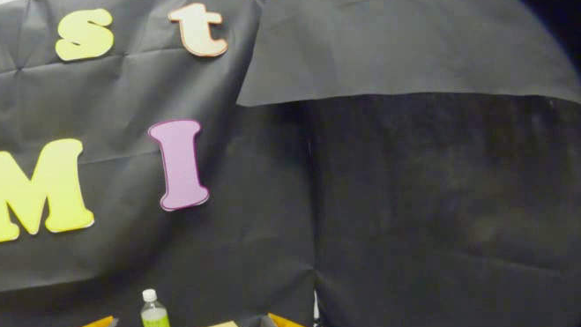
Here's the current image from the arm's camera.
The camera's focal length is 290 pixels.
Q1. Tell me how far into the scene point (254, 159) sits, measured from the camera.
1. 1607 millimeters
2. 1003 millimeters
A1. 2. 1003 millimeters

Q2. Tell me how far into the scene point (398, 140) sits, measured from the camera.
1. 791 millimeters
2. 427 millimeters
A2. 1. 791 millimeters

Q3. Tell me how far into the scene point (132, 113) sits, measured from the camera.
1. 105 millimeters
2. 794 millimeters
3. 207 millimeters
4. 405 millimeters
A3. 2. 794 millimeters

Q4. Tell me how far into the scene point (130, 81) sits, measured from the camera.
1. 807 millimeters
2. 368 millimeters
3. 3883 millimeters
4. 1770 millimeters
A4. 1. 807 millimeters

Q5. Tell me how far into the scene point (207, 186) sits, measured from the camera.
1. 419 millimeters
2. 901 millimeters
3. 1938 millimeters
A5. 2. 901 millimeters

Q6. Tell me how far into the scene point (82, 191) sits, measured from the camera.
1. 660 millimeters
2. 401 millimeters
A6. 1. 660 millimeters

